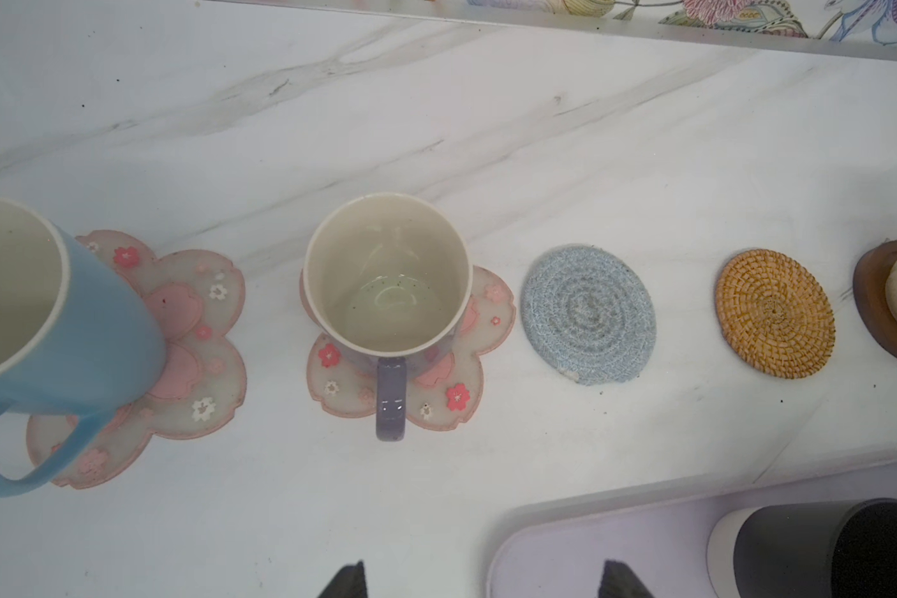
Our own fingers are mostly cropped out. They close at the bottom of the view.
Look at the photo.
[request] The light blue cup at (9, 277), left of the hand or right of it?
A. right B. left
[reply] B
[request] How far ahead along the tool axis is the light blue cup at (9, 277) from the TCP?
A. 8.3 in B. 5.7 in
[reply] B
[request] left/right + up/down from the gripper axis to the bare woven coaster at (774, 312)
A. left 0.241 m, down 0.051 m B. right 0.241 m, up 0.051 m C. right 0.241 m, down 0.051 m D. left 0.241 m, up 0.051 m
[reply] C
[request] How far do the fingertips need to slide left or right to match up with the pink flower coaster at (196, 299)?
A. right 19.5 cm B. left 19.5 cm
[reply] B
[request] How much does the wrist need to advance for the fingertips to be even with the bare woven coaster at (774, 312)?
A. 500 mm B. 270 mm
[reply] B
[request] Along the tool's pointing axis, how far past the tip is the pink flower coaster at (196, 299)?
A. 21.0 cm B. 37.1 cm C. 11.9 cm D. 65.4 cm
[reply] A
